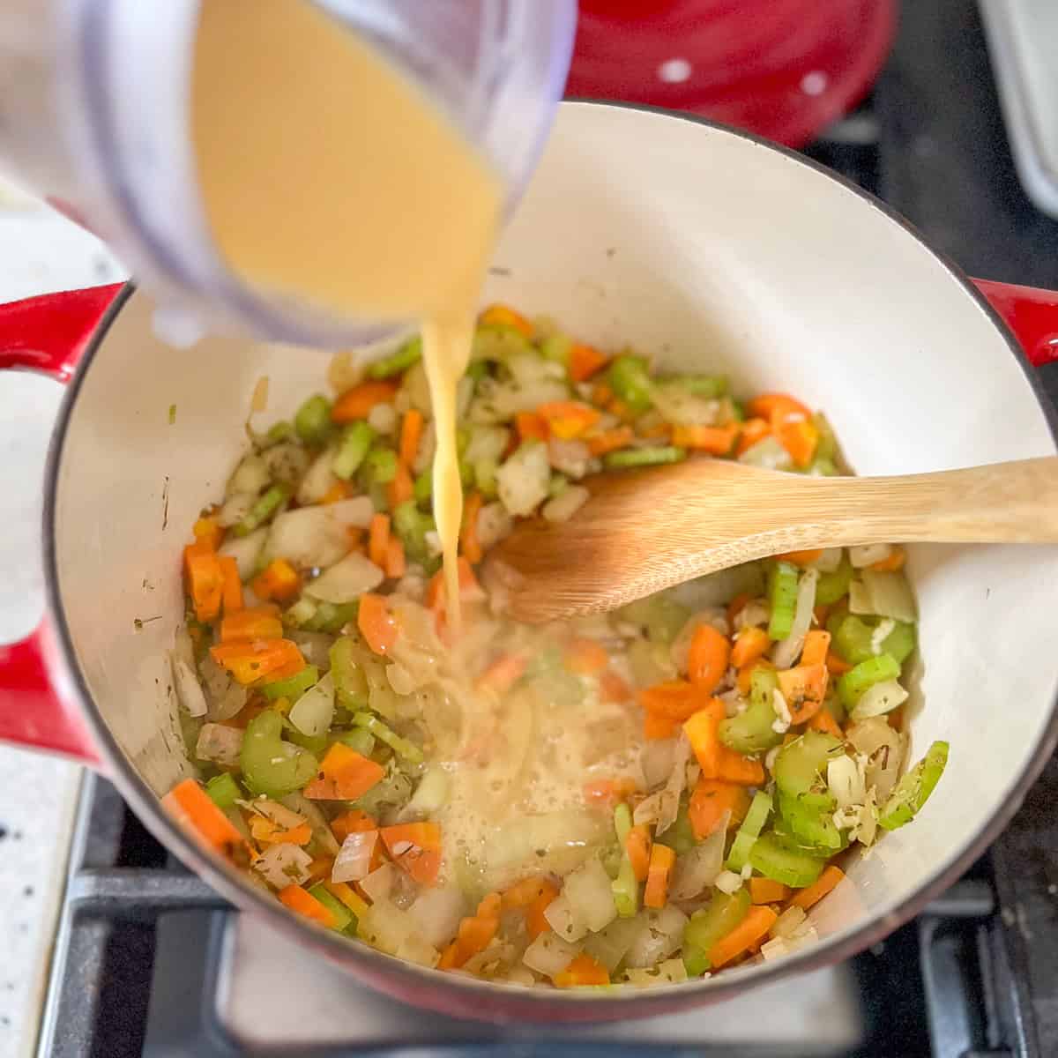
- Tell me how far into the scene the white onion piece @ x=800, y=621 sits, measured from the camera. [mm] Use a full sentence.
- The distance from the camera to the white onion piece @ x=800, y=621 is 392mm.
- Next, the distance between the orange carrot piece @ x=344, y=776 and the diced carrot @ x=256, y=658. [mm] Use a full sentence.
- The orange carrot piece @ x=344, y=776 and the diced carrot @ x=256, y=658 are 35mm apart.
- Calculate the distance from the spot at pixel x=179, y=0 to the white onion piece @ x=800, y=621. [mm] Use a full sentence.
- Measured in 3D, the distance from the spot at pixel x=179, y=0 to the white onion piece @ x=800, y=621 is 208mm.
